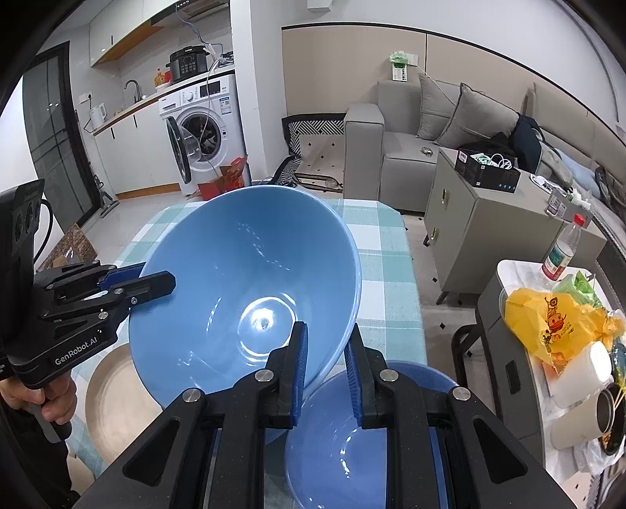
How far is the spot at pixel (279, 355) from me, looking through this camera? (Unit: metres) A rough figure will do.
About 0.09 m.
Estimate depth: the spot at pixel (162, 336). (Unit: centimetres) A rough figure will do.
About 15 cm.
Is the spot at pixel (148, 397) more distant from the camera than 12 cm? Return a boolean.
True
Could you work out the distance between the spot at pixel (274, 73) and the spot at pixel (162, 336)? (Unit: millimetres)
About 1746 mm.
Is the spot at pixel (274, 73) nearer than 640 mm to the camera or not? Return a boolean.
False
